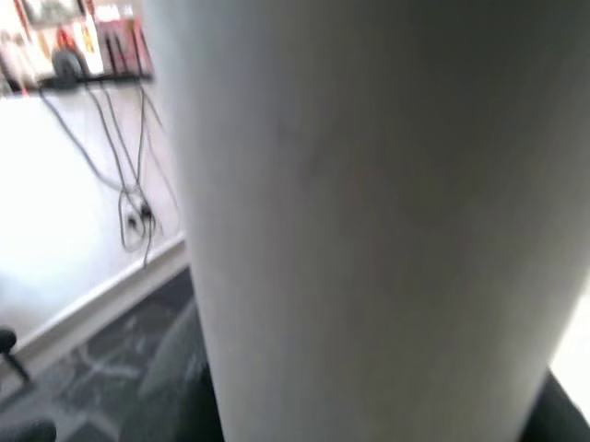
Determine the distance from the point at 529,377 to the leg at 370,222. Roughly is fine. Write numbers in words.
Four centimetres.
Where along the depth axis is the leg at 370,222, counting from the camera? Roughly is fine. Write numbers in words.
Five centimetres.
What's the camera's distance to the point at 422,403? Roughly is fine. Write numbers in words.
Six centimetres.
How far from the camera would you say the point at 121,404 is? Roughly is fine. Write numbers in words.
Twenty-three centimetres.
